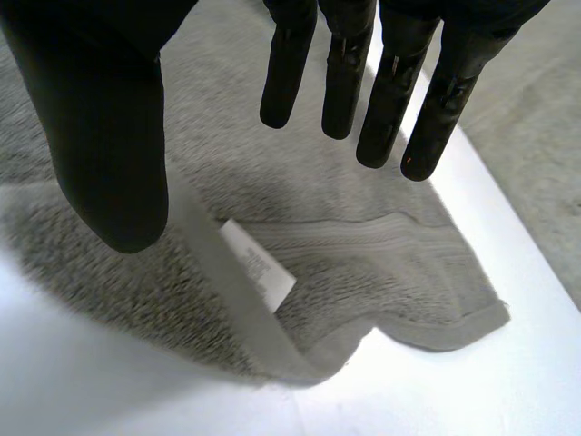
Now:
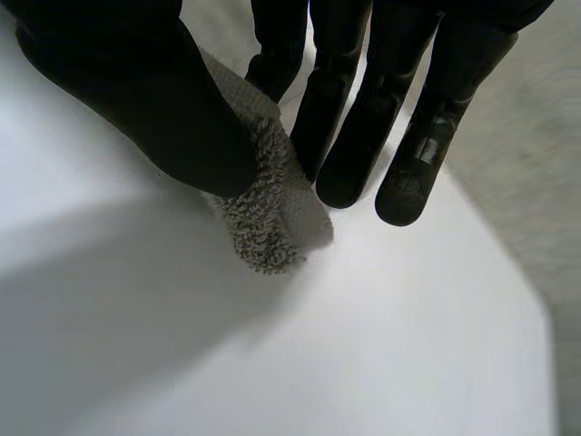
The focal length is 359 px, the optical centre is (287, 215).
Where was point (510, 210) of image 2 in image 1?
out of view
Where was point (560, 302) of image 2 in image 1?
out of view
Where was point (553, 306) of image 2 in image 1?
out of view
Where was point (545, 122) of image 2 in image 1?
out of view
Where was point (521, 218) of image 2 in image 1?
out of view
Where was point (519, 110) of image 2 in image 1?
out of view
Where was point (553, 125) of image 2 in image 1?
out of view
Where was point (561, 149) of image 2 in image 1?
out of view
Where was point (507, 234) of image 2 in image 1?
out of view
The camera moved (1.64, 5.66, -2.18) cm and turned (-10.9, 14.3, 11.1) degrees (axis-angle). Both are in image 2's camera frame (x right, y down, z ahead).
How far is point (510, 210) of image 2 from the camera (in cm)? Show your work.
In image 1: out of view, so can't triangulate
Estimated depth ≈ 59.9 cm
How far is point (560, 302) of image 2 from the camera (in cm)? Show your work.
In image 1: out of view, so can't triangulate
Estimated depth ≈ 59.3 cm
